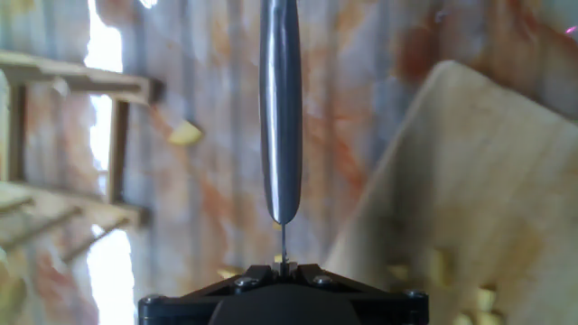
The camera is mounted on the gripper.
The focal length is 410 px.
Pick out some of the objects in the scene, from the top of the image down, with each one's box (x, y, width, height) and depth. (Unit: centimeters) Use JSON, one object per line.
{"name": "wooden rack", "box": [0, 51, 160, 212], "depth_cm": 35.1}
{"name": "wooden cutting board", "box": [325, 61, 253, 264], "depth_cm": 32.2}
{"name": "yellow food piece", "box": [169, 121, 33, 24], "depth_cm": 34.9}
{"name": "yellow food piece", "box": [430, 250, 24, 37], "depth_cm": 33.4}
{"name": "yellow food piece", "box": [387, 265, 22, 16], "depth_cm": 33.6}
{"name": "yellow food piece", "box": [218, 266, 26, 13], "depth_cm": 36.2}
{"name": "yellow food piece", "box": [477, 288, 19, 24], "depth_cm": 33.5}

